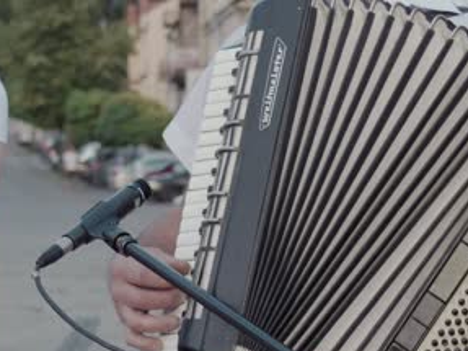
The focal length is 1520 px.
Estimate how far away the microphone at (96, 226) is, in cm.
230.5
